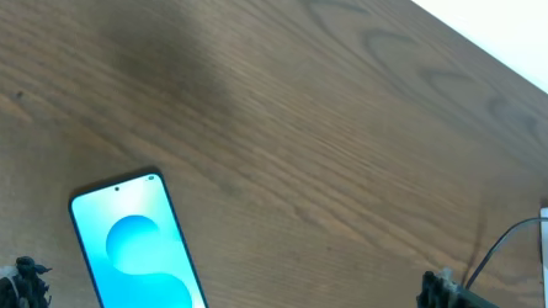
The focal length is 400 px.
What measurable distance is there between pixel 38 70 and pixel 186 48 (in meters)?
0.13

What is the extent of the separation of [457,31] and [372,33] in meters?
0.18

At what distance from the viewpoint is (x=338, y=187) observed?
0.42 meters

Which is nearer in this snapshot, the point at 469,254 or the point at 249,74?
the point at 249,74

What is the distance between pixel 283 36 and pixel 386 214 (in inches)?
8.79

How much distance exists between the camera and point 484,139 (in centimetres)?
58.1

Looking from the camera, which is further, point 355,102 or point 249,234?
point 355,102

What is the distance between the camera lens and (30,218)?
269 mm

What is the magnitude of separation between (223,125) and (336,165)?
0.13m

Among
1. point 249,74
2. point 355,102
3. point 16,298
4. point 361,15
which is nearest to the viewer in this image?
point 16,298

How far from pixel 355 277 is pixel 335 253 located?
3.3 centimetres

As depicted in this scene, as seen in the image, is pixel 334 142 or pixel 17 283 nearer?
pixel 17 283

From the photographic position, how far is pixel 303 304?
37.0 centimetres

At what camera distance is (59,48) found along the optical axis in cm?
30.7

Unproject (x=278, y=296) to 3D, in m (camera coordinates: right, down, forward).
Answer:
(0.004, 0.127, 0.359)

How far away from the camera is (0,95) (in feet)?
0.91

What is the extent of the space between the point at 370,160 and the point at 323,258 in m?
0.13

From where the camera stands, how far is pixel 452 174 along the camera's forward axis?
0.53 metres

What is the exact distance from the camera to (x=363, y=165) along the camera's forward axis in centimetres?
45.0

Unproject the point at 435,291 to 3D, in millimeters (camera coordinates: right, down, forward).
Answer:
(37, 32, 96)

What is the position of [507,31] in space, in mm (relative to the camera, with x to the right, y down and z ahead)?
(327, -172, 595)

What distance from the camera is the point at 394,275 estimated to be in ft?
1.43

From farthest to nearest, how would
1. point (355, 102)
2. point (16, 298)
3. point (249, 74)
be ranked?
point (355, 102) > point (249, 74) > point (16, 298)
